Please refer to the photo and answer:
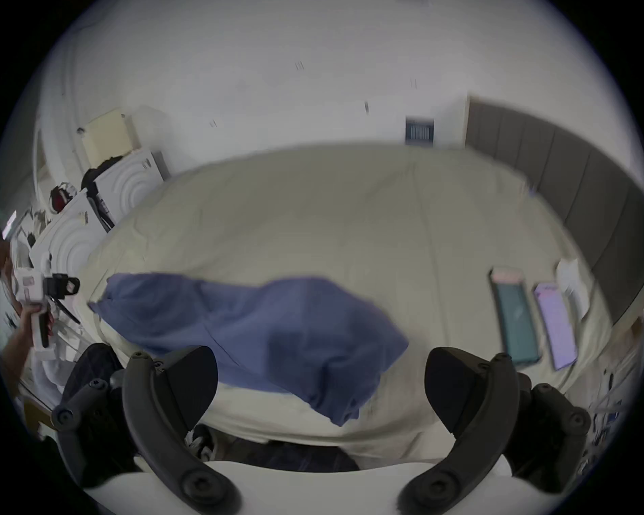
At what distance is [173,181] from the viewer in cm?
95.8

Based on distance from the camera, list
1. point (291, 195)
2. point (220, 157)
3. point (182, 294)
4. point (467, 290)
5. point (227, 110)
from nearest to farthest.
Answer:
1. point (467, 290)
2. point (182, 294)
3. point (291, 195)
4. point (227, 110)
5. point (220, 157)

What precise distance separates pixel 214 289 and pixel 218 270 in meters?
0.046

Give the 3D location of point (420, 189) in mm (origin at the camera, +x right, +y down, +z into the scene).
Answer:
(251, -173, 431)

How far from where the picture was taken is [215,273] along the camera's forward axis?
313mm

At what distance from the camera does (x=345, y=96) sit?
807 millimetres

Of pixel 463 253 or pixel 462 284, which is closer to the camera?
pixel 462 284

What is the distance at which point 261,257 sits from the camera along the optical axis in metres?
0.327

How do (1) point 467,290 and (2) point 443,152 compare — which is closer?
(1) point 467,290

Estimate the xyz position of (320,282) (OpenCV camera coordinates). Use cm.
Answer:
(-0.2, 3.5, 27.0)

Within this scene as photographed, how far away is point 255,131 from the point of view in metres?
0.995

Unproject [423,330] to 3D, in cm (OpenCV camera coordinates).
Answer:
(12.9, 9.3, 21.2)

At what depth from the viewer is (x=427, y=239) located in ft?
1.036

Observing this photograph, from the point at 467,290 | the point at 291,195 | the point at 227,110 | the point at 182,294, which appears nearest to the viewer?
the point at 467,290

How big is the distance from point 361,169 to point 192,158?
1.352 m

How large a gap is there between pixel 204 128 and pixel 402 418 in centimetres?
161.1

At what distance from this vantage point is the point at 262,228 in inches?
15.23

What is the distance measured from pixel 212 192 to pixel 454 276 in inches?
29.49

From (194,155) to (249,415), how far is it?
1.615 m

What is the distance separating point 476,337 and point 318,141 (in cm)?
117.3

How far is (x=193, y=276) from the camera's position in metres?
0.314

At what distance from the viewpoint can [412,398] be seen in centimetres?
15.8
